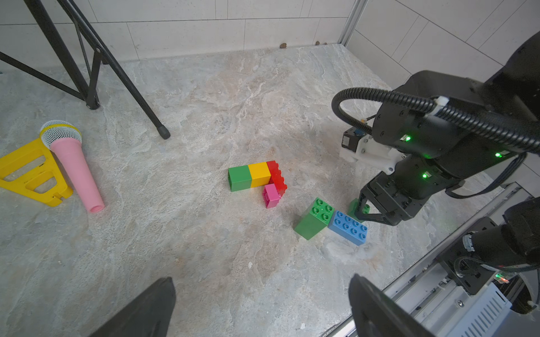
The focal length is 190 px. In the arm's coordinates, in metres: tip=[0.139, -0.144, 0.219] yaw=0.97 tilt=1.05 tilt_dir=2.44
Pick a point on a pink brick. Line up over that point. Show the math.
Pink brick: pixel (270, 195)
Going straight down, the gripper lands at: (237, 299)
Gap right in the picture ≈ 0.046 m
Gap up in the picture ≈ 0.145 m
Picture right, in the arm's axes = (cos(yaw), sin(yaw)) = (cos(0.97), sin(0.97)) = (0.565, 0.825)
Picture up, in the arm's axes = (-sin(yaw), cos(yaw)) = (-0.825, 0.565)
Move = gap right · picture right + gap up · picture up = 0.046 · (0.565, 0.825) + 0.145 · (-0.825, 0.565) = (-0.094, 0.120) m
Target = tip + move = (0.139, -0.144) + (-0.094, 0.120) = (0.045, -0.024) m
Distance to move = √((-0.094)² + 0.120²) = 0.152 m
Lined up to begin with (within 0.02 m)? 0.152 ≥ 0.02, so no
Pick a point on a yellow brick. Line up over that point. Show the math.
Yellow brick: pixel (259, 171)
Going straight down, the gripper lands at: (237, 299)
Gap right in the picture ≈ 0.027 m
Gap up in the picture ≈ 0.191 m
Picture right, in the arm's axes = (cos(yaw), sin(yaw)) = (cos(0.97), sin(0.97)) = (0.565, 0.825)
Picture up, in the arm's axes = (-sin(yaw), cos(yaw)) = (-0.825, 0.565)
Move = gap right · picture right + gap up · picture up = 0.027 · (0.565, 0.825) + 0.191 · (-0.825, 0.565) = (-0.142, 0.130) m
Target = tip + move = (0.139, -0.144) + (-0.142, 0.130) = (-0.003, -0.014) m
Distance to move = √((-0.142)² + 0.130²) = 0.193 m
Lined up to begin with (within 0.02 m)? 0.193 ≥ 0.02, so no
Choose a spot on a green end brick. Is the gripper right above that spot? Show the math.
Green end brick: pixel (317, 214)
Going straight down, the gripper lands at: (237, 299)
Gap right in the picture ≈ 0.107 m
Gap up in the picture ≈ 0.097 m
Picture right, in the arm's axes = (cos(yaw), sin(yaw)) = (cos(0.97), sin(0.97)) = (0.565, 0.825)
Picture up, in the arm's axes = (-sin(yaw), cos(yaw)) = (-0.825, 0.565)
Move = gap right · picture right + gap up · picture up = 0.107 · (0.565, 0.825) + 0.097 · (-0.825, 0.565) = (-0.020, 0.143) m
Target = tip + move = (0.139, -0.144) + (-0.020, 0.143) = (0.119, -0.001) m
Distance to move = √((-0.020)² + 0.143²) = 0.144 m
Lined up (within 0.02 m)? 0.144 ≥ 0.02, so no
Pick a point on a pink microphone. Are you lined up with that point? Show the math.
Pink microphone: pixel (59, 134)
Going straight down, the gripper lands at: (237, 299)
Gap right in the picture ≈ -0.309 m
Gap up in the picture ≈ 0.216 m
Picture right, in the arm's axes = (cos(yaw), sin(yaw)) = (cos(0.97), sin(0.97)) = (0.565, 0.825)
Picture up, in the arm's axes = (-sin(yaw), cos(yaw)) = (-0.825, 0.565)
Move = gap right · picture right + gap up · picture up = -0.309 · (0.565, 0.825) + 0.216 · (-0.825, 0.565) = (-0.353, -0.133) m
Target = tip + move = (0.139, -0.144) + (-0.353, -0.133) = (-0.214, -0.277) m
Distance to move = √((-0.353)² + (-0.133)²) = 0.377 m
Lined up (within 0.02 m)? 0.377 ≥ 0.02, so no
